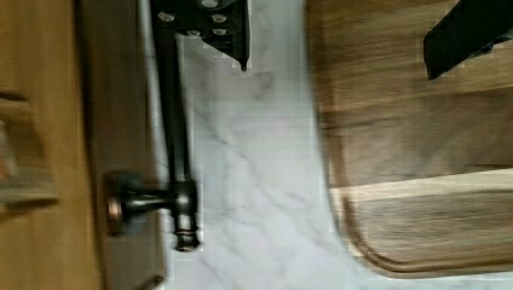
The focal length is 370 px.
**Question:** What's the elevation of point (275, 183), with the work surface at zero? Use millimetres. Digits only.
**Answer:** 0

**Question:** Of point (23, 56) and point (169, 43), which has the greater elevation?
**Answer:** point (23, 56)

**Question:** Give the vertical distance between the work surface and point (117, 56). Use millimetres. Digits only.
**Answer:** 68

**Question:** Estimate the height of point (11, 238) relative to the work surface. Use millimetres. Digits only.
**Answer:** 128

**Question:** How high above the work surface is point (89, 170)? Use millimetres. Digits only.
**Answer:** 125

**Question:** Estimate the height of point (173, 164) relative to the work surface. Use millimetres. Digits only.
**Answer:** 84

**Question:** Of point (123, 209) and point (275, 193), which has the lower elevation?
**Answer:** point (275, 193)

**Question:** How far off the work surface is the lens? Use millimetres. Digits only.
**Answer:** 373

